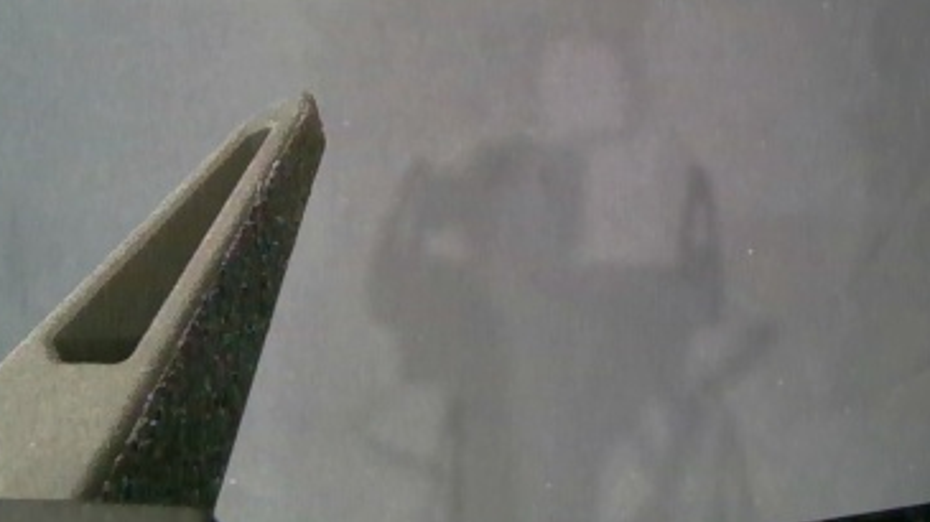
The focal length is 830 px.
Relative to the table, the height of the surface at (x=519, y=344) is 0.00 m.
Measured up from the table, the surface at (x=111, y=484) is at 0.25 m.
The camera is 0.32 m above the table.
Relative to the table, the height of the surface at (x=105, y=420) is 0.25 m.
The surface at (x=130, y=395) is 0.24 m above the table.
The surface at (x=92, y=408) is 0.24 m above the table.
